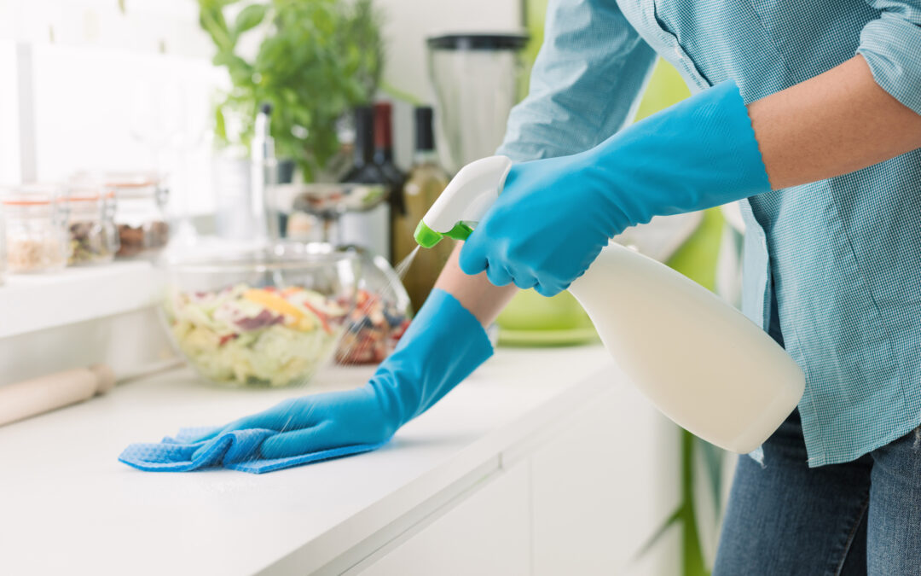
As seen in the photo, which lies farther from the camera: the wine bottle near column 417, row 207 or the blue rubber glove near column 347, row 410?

wine bottle

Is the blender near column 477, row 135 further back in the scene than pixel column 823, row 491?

yep

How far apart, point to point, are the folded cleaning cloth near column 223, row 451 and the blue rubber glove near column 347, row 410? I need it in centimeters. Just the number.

10.0

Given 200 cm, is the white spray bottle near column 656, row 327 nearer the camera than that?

yep

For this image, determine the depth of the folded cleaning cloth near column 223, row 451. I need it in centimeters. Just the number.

105.7

